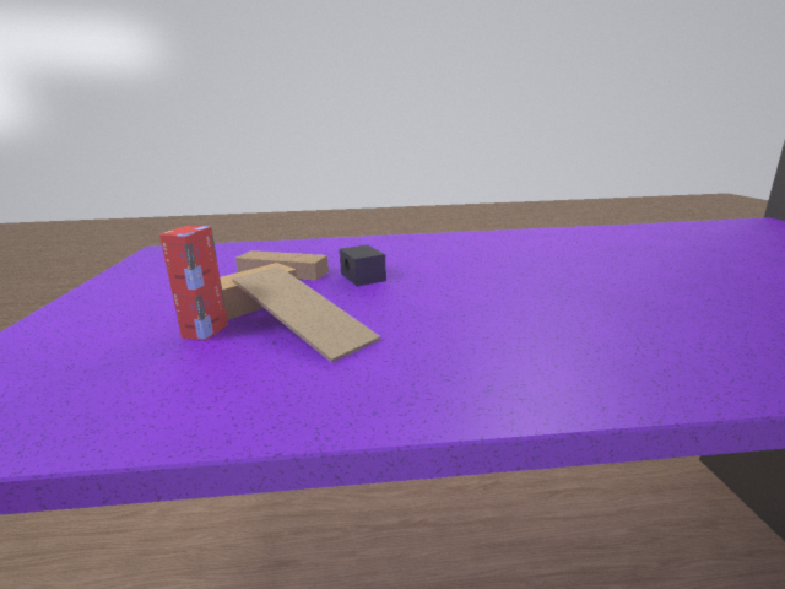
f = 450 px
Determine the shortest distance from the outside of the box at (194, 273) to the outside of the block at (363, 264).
178mm.
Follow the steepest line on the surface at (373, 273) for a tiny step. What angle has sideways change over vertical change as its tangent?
0 deg.
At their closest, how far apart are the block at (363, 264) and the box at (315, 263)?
22mm.
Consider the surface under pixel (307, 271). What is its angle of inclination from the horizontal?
90 deg.
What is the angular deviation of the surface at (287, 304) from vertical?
78 deg.
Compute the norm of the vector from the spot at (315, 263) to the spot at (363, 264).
73mm.
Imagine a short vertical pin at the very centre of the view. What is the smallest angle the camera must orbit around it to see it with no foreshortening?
21 deg.
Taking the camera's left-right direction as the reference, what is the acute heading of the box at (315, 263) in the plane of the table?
17 deg.
